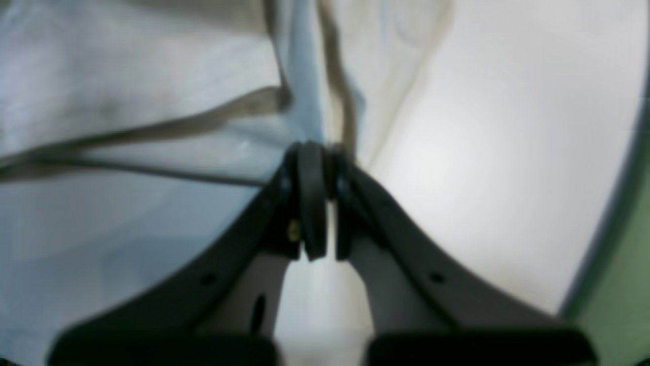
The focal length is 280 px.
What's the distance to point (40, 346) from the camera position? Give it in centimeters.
13.0 centimeters

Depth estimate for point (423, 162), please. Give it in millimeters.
129 millimeters

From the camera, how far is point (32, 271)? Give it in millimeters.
119 millimeters

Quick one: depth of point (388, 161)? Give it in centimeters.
12.6 centimeters

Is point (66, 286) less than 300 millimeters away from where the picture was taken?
yes

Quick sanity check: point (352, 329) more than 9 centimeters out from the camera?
yes

